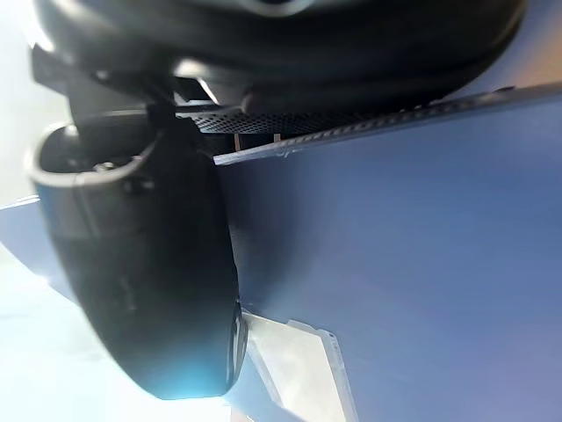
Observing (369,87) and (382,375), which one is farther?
(382,375)

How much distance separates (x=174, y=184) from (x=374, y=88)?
50mm

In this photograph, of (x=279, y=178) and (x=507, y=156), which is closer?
(x=507, y=156)

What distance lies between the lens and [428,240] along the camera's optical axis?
0.058 m

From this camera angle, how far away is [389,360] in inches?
3.05

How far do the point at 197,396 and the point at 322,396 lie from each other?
5.4 centimetres

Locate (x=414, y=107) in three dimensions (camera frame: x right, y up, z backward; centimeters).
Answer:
(3.0, 2.5, -6.2)

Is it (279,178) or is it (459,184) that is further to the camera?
(279,178)

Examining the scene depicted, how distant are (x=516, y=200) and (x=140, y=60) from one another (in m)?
0.072

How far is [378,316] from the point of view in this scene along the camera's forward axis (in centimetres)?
7.4

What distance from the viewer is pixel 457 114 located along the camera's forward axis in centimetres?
4.3

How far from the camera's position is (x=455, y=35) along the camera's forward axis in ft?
0.203

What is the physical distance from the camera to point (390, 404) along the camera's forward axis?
82 mm

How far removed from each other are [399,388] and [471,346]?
27 millimetres

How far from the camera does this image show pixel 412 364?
0.241 ft

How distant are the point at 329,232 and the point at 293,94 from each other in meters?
0.035

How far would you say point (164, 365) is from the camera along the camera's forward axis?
0.223ft

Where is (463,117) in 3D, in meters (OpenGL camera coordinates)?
(0.028, 0.015, -0.042)

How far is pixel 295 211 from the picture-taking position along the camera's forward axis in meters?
0.076

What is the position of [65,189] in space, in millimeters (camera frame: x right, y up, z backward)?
(-38, 4, -46)

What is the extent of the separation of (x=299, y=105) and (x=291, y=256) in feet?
0.148
